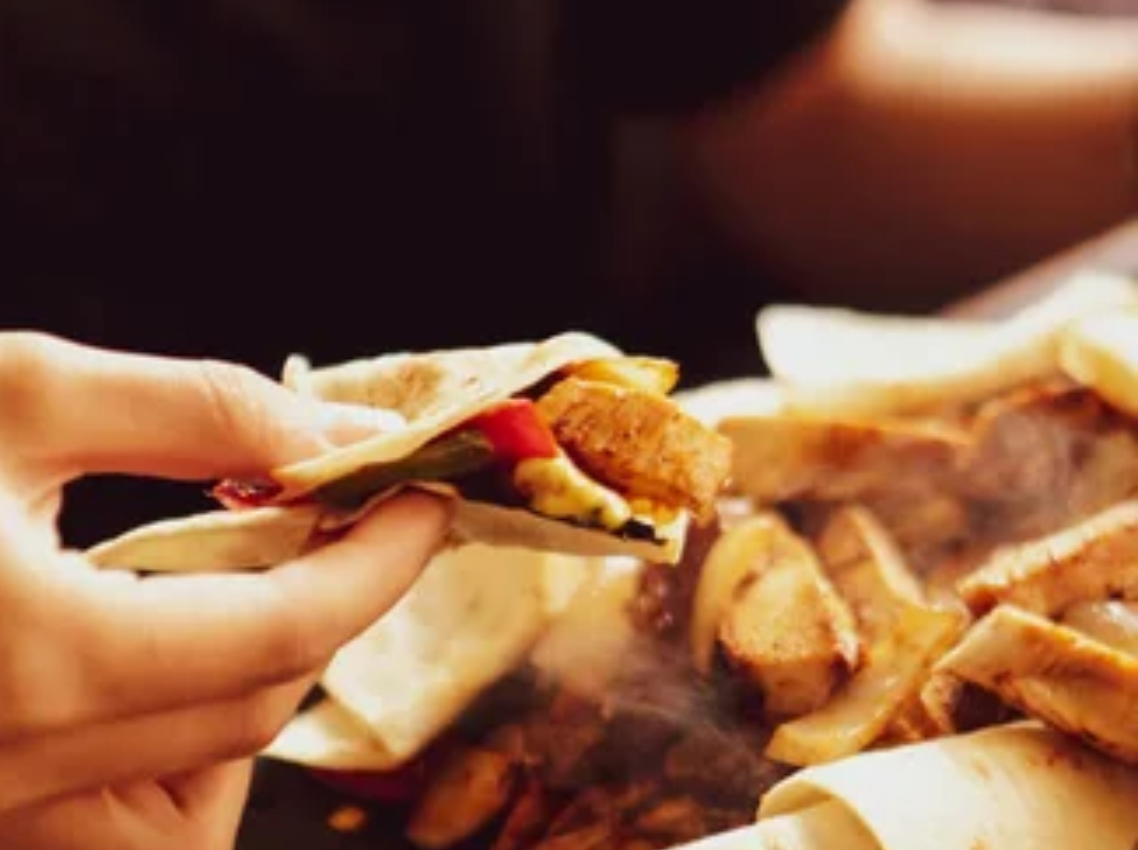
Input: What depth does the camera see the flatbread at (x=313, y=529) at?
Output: 28.6 in
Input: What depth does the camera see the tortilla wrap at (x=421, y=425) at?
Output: 28.1 in
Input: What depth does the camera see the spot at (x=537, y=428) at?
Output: 28.7 in
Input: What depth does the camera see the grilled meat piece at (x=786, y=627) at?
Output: 32.0 in
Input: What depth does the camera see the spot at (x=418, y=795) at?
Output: 33.4 in
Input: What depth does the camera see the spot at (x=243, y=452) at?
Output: 27.8 in
